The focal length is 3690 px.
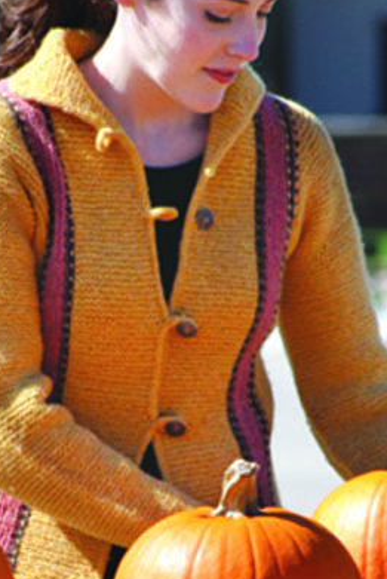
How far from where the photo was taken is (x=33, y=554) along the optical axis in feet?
17.2

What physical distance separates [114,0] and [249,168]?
322 millimetres

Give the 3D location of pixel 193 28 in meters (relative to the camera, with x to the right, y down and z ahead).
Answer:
(0.00, -0.36, 5.14)

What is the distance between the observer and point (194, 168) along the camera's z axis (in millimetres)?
5508

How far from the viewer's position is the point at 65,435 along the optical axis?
4.99m

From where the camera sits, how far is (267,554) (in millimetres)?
4556

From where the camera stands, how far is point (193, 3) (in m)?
5.13

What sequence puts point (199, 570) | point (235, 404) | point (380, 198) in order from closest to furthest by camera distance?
1. point (199, 570)
2. point (235, 404)
3. point (380, 198)

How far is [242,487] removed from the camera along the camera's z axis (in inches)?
185

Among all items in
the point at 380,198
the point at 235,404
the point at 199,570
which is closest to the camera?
the point at 199,570

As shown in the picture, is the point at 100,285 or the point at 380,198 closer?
the point at 100,285

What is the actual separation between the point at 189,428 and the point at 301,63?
5020 centimetres

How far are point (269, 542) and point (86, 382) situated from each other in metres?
0.75

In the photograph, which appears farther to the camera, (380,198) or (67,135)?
(380,198)

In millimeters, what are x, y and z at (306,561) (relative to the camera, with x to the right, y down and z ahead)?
(139, 337, 4564)

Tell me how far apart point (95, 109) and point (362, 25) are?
5010 cm

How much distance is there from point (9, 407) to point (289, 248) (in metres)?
0.81

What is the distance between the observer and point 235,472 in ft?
15.1

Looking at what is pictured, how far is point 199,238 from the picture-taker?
5406 mm

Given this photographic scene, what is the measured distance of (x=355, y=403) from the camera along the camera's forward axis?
5.58 meters

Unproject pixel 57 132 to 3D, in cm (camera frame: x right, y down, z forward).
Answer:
(-20, -23, 533)

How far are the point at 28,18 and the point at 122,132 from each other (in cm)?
57
